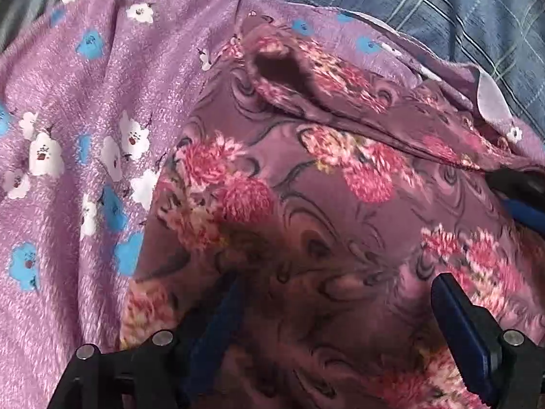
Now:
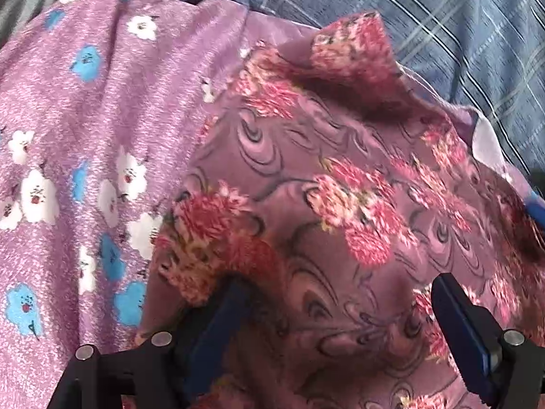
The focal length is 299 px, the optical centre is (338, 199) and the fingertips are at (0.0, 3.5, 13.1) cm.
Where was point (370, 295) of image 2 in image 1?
[374, 233]
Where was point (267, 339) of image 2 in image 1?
[267, 283]
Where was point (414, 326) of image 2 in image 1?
[426, 267]
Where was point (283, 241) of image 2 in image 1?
[279, 180]
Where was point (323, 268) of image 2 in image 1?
[321, 207]
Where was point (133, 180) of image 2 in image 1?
[137, 142]
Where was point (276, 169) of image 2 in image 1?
[269, 114]
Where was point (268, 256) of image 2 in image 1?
[265, 196]
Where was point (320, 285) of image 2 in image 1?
[320, 224]
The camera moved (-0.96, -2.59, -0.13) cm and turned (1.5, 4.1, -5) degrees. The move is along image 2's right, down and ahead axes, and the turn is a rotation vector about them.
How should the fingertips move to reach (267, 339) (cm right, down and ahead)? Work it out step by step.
In image 1: (267, 283)
Lens distortion: too large to triangulate
Depth ≈ 11.1 cm
Right of the camera ≈ -2.9 cm
Down from the camera ≈ 5.8 cm
From the fingertips = (right, down, depth) - fingertips = (-2.9, 5.8, 11.1) - (0.0, 3.5, 13.1) = (-2.9, 2.3, -2.0) cm
Between the fingers? maybe
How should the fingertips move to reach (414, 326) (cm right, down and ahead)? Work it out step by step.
In image 1: (426, 267)
Lens distortion: too large to triangulate
Depth ≈ 13.9 cm
Right of the camera ≈ 3.8 cm
Down from the camera ≈ 6.5 cm
From the fingertips = (right, down, depth) - fingertips = (3.8, 6.5, 13.9) - (0.0, 3.5, 13.1) = (3.8, 3.0, 0.8) cm
Between the fingers? no
